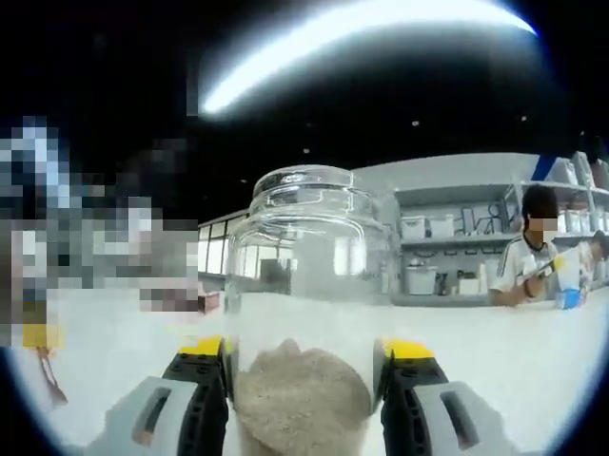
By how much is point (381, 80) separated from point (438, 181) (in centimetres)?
153.1

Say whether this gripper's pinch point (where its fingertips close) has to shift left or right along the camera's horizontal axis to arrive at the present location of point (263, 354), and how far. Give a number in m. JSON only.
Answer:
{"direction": "left", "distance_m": 0.026}

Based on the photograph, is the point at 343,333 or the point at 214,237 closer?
the point at 343,333

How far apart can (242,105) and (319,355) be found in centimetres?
248.7

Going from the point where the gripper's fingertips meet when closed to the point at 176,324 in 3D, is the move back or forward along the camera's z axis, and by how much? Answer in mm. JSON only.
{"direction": "forward", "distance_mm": 214}

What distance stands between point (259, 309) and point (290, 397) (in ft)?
0.107

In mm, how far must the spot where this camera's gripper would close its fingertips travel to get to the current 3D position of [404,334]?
373

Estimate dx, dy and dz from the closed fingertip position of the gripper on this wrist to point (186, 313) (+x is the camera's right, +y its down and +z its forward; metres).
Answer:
(-0.333, 0.130, 0.323)

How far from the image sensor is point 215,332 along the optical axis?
1.157ft

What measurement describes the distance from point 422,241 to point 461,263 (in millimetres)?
777

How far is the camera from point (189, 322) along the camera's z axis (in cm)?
38.1

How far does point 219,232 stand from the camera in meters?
4.952

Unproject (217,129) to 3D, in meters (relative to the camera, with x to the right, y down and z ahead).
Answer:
(-1.171, -1.527, 2.138)

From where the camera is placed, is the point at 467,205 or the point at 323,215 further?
the point at 467,205

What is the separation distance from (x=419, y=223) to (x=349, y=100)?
1513 mm

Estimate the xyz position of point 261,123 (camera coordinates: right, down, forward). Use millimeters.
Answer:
(-561, -1513, 2124)

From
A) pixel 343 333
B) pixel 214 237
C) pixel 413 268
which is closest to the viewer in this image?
pixel 343 333

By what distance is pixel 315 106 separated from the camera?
1.860 metres

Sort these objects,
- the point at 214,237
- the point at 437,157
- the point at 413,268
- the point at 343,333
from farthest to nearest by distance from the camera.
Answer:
the point at 214,237 → the point at 437,157 → the point at 413,268 → the point at 343,333

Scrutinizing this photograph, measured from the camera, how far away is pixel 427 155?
2.316 metres

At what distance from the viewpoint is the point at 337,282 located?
0.063m

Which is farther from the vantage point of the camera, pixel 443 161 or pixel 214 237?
pixel 214 237

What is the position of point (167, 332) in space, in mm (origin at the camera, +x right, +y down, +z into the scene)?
(-257, 163, 282)

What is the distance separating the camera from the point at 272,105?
6.043ft

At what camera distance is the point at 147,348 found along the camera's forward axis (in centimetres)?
19.6

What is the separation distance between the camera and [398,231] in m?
1.924

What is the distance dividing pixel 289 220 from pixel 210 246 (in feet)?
17.988
